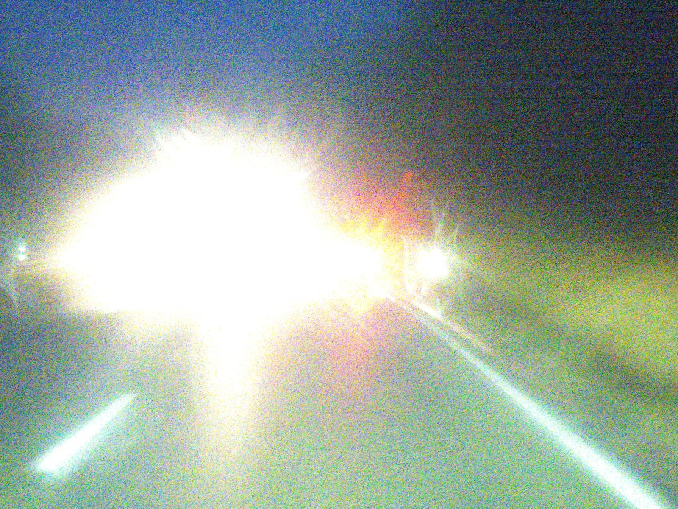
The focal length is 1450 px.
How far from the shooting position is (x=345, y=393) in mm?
13585

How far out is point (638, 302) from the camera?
1863 centimetres

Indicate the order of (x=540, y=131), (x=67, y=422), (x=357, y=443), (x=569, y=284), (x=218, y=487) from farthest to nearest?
1. (x=540, y=131)
2. (x=569, y=284)
3. (x=67, y=422)
4. (x=357, y=443)
5. (x=218, y=487)

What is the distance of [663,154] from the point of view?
2804cm

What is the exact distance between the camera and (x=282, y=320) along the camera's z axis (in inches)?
990

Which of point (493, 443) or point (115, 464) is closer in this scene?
point (115, 464)

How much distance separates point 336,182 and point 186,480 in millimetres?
16721

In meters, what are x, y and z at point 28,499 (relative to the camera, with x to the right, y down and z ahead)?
(-1.72, 1.35, 8.05)

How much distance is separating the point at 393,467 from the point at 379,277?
642 inches

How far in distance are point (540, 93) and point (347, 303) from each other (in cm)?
1917

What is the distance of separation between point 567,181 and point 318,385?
85.2 feet

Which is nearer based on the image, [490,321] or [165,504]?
[165,504]

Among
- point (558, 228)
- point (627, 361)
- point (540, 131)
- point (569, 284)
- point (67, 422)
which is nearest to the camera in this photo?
point (67, 422)

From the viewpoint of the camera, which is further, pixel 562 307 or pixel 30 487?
pixel 562 307

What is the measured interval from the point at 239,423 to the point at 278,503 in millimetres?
3207

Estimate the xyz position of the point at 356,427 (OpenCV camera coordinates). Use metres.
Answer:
(0.13, 1.27, 10.70)

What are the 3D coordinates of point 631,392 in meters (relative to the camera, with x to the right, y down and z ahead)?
(2.47, 1.15, 12.27)

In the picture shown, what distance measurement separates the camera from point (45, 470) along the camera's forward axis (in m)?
9.01

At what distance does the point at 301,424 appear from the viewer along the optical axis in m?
11.2

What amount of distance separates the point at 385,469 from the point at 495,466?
2.34 ft

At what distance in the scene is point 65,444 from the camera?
9.74m

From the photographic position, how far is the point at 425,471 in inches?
349

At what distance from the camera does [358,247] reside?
25312 millimetres
